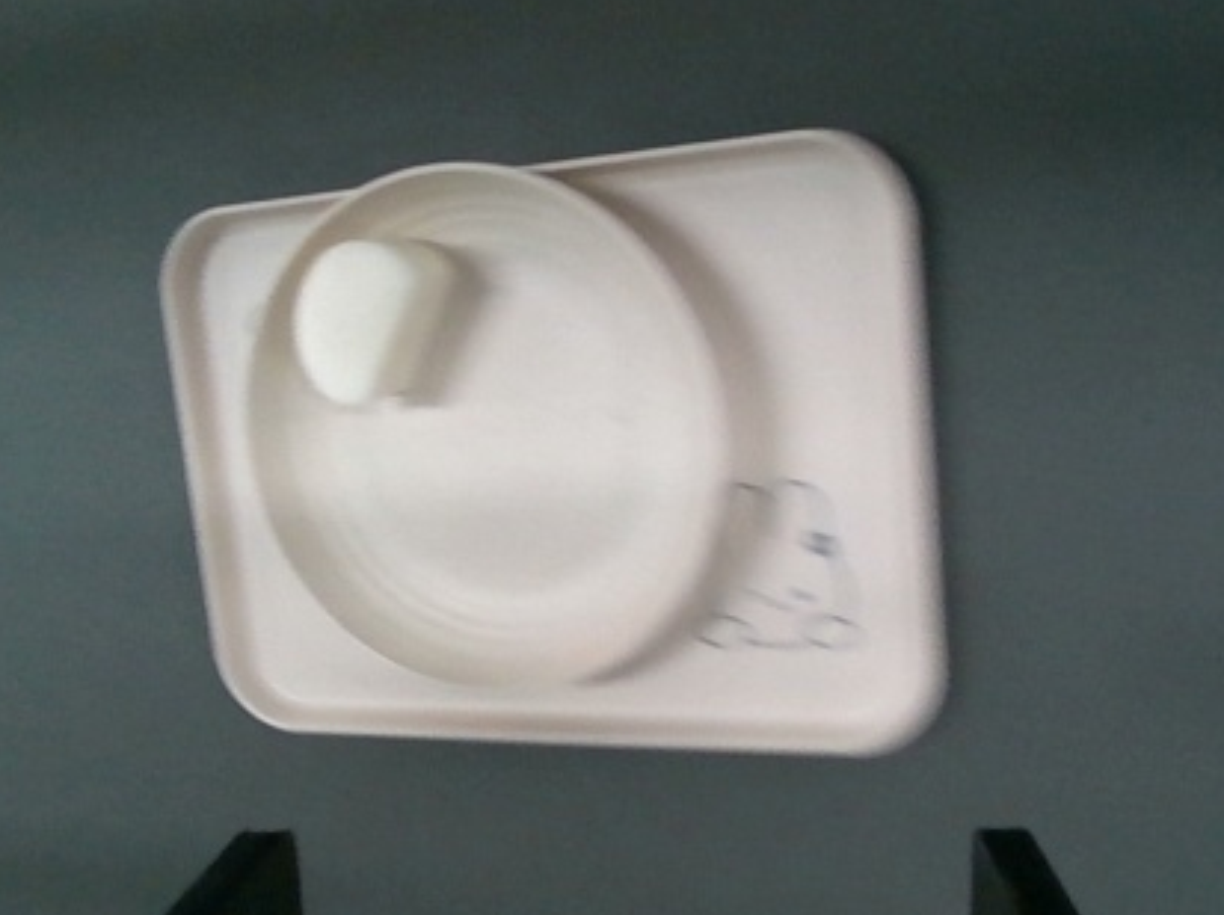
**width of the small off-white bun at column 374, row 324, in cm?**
Something like 5.4 centimeters.

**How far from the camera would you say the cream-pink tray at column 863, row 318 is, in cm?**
About 39.5 centimeters from the camera.

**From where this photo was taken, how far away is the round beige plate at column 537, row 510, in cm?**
44.4 centimeters or so.

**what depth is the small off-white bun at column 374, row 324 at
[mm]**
The small off-white bun at column 374, row 324 sits about 417 millimeters away.

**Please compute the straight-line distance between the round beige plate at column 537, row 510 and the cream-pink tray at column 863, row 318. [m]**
That's roughly 0.145 meters.

